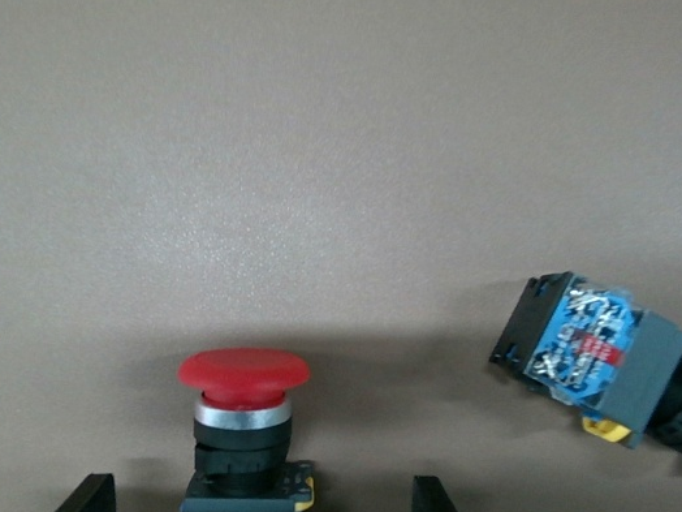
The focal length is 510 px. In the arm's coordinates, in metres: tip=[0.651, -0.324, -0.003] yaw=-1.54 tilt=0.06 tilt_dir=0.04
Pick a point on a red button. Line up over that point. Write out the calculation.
Red button: pixel (241, 427)
Going straight down, the gripper lands at: (265, 487)
Error right in the picture ≈ -0.004 m
Error up in the picture ≈ 0.025 m
Picture right, in the arm's axes = (cos(yaw), sin(yaw)) = (cos(-1.54), sin(-1.54)) = (0.031, -1.000)
Picture up, in the arm's axes = (-sin(yaw), cos(yaw)) = (1.000, 0.031)
Move = error right × picture right + error up × picture up = -0.004 × (0.031, -1.000) + 0.025 × (1.000, 0.031) = (0.025, 0.005) m
Goal = tip + move = (0.651, -0.324) + (0.025, 0.005) = (0.676, -0.319) m
Distance to move = √(0.025² + 0.005²) = 0.025 m
Already lined up (within 0.02 m)? 0.025 ≥ 0.02, so no
